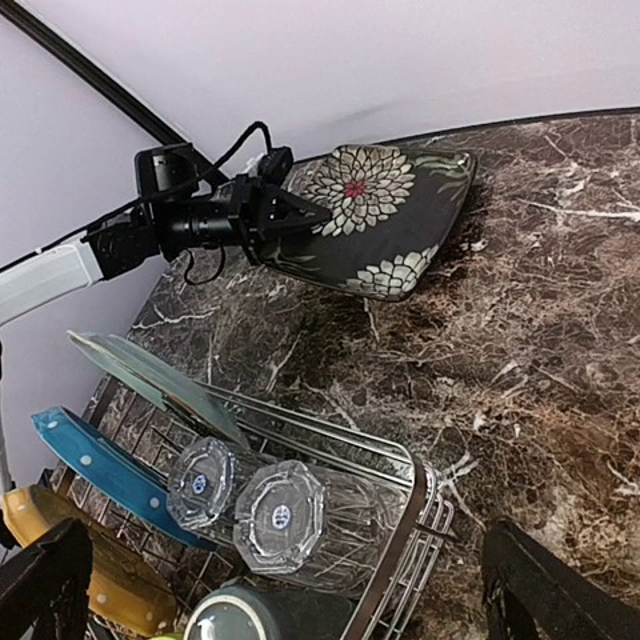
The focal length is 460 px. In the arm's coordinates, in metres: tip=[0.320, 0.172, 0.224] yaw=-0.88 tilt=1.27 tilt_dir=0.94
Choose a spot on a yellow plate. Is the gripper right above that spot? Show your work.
Yellow plate: at (128, 592)
Where the gripper would land: (519, 592)
Offset right in the picture ≈ -0.247 m
Offset up in the picture ≈ 0.018 m
Picture right, in the arm's axes = (cos(yaw), sin(yaw)) = (cos(-0.88), sin(-0.88)) = (0.637, -0.771)
Picture up, in the arm's axes = (-sin(yaw), cos(yaw)) = (0.771, 0.637)
Move = offset right * picture right + offset up * picture up = -0.247 * (0.637, -0.771) + 0.018 * (0.771, 0.637) = (-0.143, 0.202) m
Target = tip + move = (0.320, 0.172) + (-0.143, 0.202) = (0.177, 0.374) m
Distance to move = sqrt((-0.143)^2 + 0.202^2) = 0.247 m
Lined up (within 0.02 m)? 0.247 >= 0.02, so no
